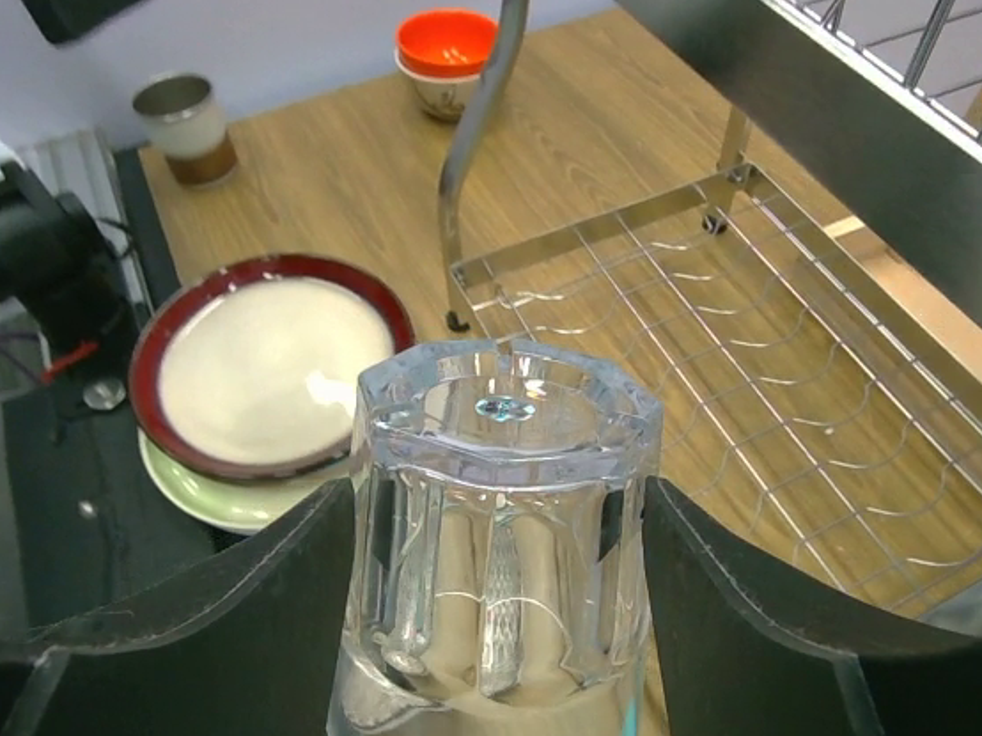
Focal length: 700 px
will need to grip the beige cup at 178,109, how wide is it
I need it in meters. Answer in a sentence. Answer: A gripper closing on the beige cup at 178,109 needs an opening of about 0.070 meters.
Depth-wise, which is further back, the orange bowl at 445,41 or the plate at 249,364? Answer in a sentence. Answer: Measured from the camera, the farther of the orange bowl at 445,41 and the plate at 249,364 is the orange bowl.
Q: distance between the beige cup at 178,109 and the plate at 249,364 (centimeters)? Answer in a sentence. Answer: As the crow flies, the beige cup at 178,109 to the plate at 249,364 is 32.9 centimeters.
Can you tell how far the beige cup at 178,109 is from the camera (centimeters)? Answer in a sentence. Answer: In this image, the depth of the beige cup at 178,109 is roughly 67.1 centimeters.
